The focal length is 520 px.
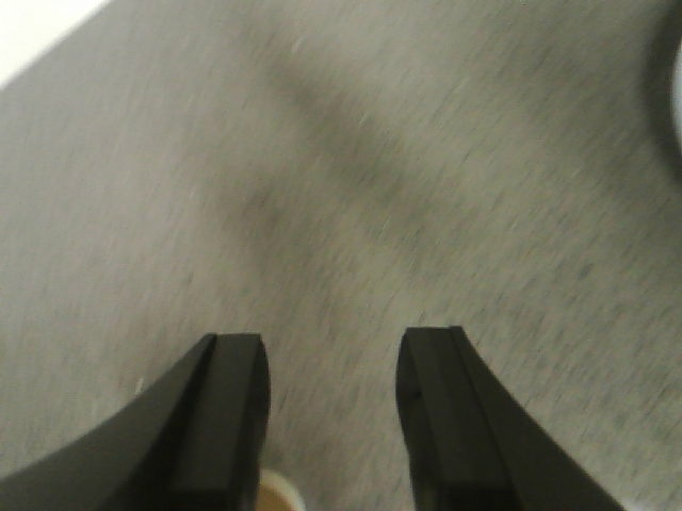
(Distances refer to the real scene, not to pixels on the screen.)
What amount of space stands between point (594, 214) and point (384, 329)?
0.471 ft

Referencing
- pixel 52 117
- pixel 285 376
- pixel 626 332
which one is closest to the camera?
pixel 626 332

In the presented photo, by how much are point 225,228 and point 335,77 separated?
0.136 metres

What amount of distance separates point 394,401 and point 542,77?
0.226 meters

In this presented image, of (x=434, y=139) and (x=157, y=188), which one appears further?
(x=157, y=188)

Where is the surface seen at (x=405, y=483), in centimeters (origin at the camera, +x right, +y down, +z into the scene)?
(4.6, 15.0, 31.7)

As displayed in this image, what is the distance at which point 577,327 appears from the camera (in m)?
0.305

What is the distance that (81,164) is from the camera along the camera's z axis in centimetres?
43.4

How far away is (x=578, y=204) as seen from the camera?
12.48 inches

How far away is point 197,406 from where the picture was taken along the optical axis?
0.283 ft

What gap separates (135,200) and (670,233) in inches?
14.26

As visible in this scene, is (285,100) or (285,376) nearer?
(285,376)

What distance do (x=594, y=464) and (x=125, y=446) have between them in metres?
0.296

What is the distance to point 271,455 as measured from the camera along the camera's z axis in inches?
13.46

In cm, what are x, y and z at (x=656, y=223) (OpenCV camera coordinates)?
(18.7, -0.6, 30.3)

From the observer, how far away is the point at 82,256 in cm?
41.6

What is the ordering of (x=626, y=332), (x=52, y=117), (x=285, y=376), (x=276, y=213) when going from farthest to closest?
(x=52, y=117), (x=276, y=213), (x=285, y=376), (x=626, y=332)

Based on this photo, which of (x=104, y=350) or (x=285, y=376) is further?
(x=104, y=350)

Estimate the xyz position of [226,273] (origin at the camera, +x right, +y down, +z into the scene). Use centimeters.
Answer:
(-7.3, 2.9, 37.8)

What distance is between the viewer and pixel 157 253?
1.303 ft

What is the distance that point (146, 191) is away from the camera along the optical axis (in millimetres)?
411

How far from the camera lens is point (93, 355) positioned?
396 millimetres

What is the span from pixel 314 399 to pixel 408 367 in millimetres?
257
